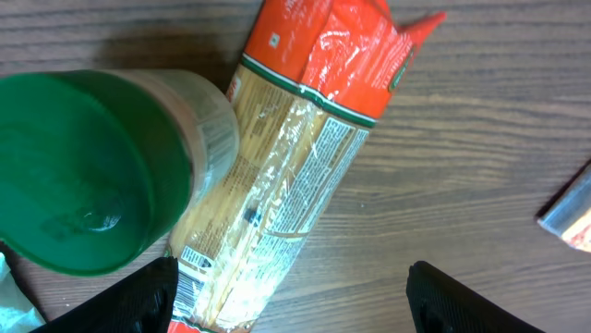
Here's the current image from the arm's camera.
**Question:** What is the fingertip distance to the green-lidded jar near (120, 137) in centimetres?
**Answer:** 6.5

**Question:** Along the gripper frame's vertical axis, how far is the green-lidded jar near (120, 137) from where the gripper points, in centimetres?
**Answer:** 4.4 up

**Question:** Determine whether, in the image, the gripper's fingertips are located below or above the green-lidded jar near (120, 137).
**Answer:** below

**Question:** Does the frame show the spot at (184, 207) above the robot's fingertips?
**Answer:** yes

